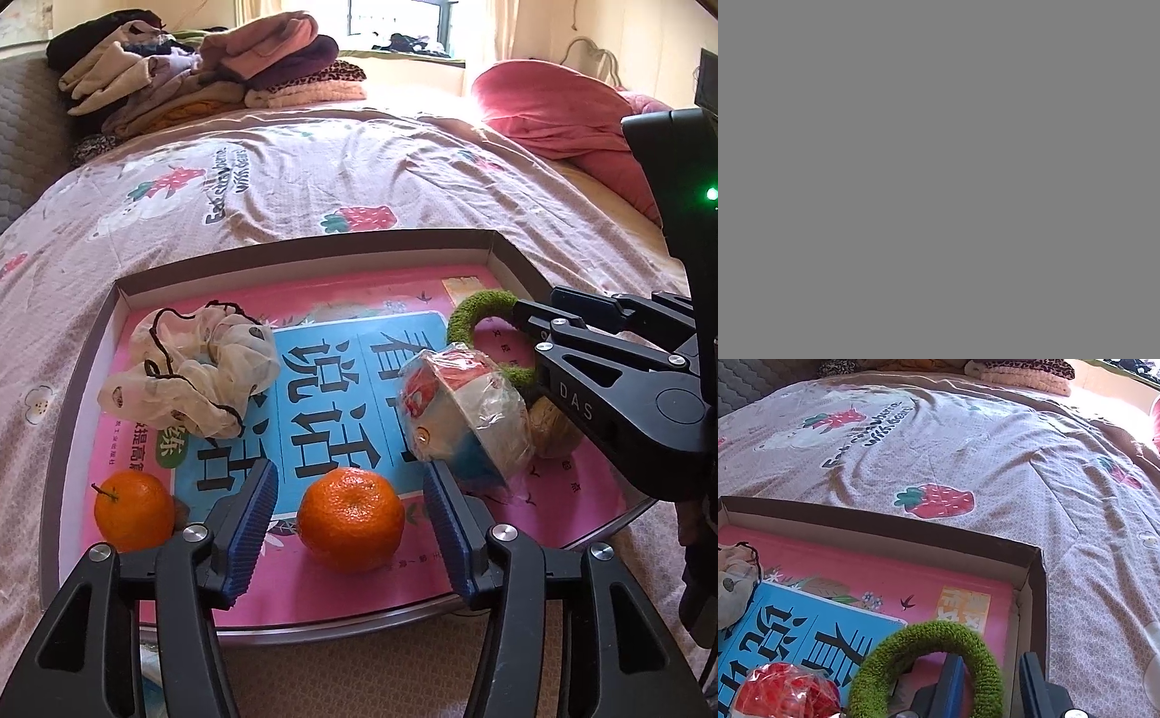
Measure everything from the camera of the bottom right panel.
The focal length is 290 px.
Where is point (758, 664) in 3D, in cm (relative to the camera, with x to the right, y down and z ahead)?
(-11.1, 6.6, 13.8)

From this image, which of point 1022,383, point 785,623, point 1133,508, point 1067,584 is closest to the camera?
point 785,623

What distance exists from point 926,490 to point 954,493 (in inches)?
1.09

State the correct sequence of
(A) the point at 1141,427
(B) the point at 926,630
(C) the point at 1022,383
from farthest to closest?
(C) the point at 1022,383
(A) the point at 1141,427
(B) the point at 926,630

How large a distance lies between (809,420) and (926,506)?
0.336 m

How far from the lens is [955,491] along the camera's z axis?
28.9 cm

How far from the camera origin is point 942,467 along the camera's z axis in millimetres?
324

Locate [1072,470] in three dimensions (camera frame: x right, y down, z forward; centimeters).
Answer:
(16.8, -9.5, 34.8)

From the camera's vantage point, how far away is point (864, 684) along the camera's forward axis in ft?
0.386

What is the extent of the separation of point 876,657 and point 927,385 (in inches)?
26.28

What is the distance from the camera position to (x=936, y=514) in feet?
0.856

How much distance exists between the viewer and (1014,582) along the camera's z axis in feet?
0.621

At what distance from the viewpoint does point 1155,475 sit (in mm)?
360

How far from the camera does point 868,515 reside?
20.8cm

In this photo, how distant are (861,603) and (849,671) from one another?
0.047 m

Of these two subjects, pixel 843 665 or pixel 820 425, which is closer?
pixel 843 665

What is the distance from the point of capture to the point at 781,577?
0.637ft

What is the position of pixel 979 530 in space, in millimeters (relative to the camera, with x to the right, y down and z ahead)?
(34, -7, 245)

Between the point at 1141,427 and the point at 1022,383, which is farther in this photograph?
the point at 1022,383

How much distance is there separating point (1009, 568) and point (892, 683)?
106 mm

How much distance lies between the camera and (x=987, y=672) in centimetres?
12.1

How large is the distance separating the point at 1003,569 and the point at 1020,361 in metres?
0.958
